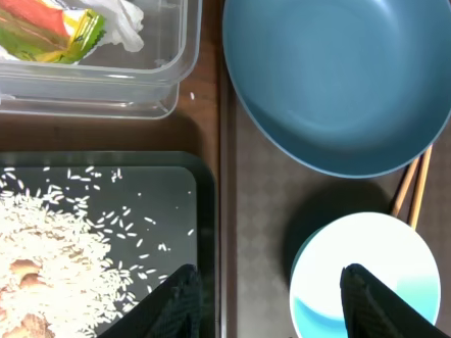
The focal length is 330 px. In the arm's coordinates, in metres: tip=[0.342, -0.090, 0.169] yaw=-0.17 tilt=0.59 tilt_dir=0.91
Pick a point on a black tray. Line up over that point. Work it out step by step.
Black tray: pixel (203, 200)
Spot straight below the gripper: (201, 217)
Gap right in the picture ~ 0.002 m
Gap up in the picture ~ 0.013 m
Picture right, in the arm's axes = (cos(yaw), sin(yaw)) = (cos(-0.17), sin(-0.17)) = (0.986, -0.169)
Picture up, in the arm's axes = (-sin(yaw), cos(yaw)) = (0.169, 0.986)
Move = gap right * picture right + gap up * picture up = 0.002 * (0.986, -0.169) + 0.013 * (0.169, 0.986) = (0.004, 0.012) m
Target = tip + move = (0.342, -0.090) + (0.004, 0.012) = (0.346, -0.078) m
Length of the move = sqrt(0.004**2 + 0.012**2) = 0.013 m
Already lined up (within 0.02 m)? 0.013 < 0.02, so yes
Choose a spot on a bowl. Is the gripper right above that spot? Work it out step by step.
Bowl: pixel (368, 242)
Spot straight below the gripper: (201, 217)
Gap right in the picture ~ 0.142 m
Gap up in the picture ~ -0.023 m
Picture right, in the arm's axes = (cos(yaw), sin(yaw)) = (cos(-0.17), sin(-0.17)) = (0.986, -0.169)
Picture up, in the arm's axes = (-sin(yaw), cos(yaw)) = (0.169, 0.986)
Move = gap right * picture right + gap up * picture up = 0.142 * (0.986, -0.169) + (-0.023) * (0.169, 0.986) = (0.136, -0.047) m
Target = tip + move = (0.342, -0.090) + (0.136, -0.047) = (0.478, -0.137) m
Length of the move = sqrt(0.136**2 + (-0.047)**2) = 0.144 m
Lined up (within 0.02 m)? 0.144 >= 0.02, so no
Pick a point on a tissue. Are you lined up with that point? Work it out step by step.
Tissue: pixel (107, 0)
Spot straight below the gripper: (201, 217)
Gap right in the picture ~ -0.064 m
Gap up in the picture ~ 0.137 m
Picture right, in the arm's axes = (cos(yaw), sin(yaw)) = (cos(-0.17), sin(-0.17)) = (0.986, -0.169)
Picture up, in the arm's axes = (-sin(yaw), cos(yaw)) = (0.169, 0.986)
Move = gap right * picture right + gap up * picture up = -0.064 * (0.986, -0.169) + 0.137 * (0.169, 0.986) = (-0.040, 0.146) m
Target = tip + move = (0.342, -0.090) + (-0.040, 0.146) = (0.302, 0.056) m
Length of the move = sqrt((-0.040)**2 + 0.146**2) = 0.151 m
Lined up (within 0.02 m)? 0.151 >= 0.02, so no
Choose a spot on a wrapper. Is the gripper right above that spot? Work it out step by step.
Wrapper: pixel (32, 20)
Spot straight below the gripper: (201, 217)
Gap right in the picture ~ -0.100 m
Gap up in the picture ~ 0.115 m
Picture right, in the arm's axes = (cos(yaw), sin(yaw)) = (cos(-0.17), sin(-0.17)) = (0.986, -0.169)
Picture up, in the arm's axes = (-sin(yaw), cos(yaw)) = (0.169, 0.986)
Move = gap right * picture right + gap up * picture up = -0.100 * (0.986, -0.169) + 0.115 * (0.169, 0.986) = (-0.079, 0.130) m
Target = tip + move = (0.342, -0.090) + (-0.079, 0.130) = (0.263, 0.040) m
Length of the move = sqrt((-0.079)**2 + 0.130**2) = 0.152 m
Lined up (within 0.02 m)? 0.152 >= 0.02, so no
